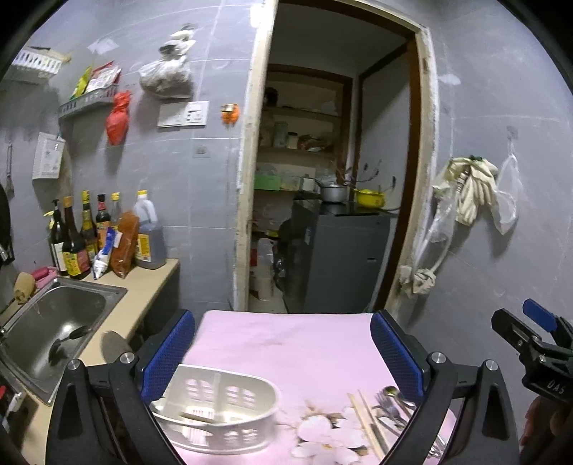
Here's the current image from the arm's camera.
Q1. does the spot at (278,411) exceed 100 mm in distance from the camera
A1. Yes.

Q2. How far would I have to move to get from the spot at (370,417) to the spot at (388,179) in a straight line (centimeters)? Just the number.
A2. 136.3

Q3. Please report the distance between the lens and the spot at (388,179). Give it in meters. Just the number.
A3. 1.275

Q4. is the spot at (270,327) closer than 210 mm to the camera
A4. No.

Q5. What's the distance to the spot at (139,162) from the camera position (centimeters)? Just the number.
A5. 59.3

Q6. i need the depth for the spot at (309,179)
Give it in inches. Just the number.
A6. 74.6

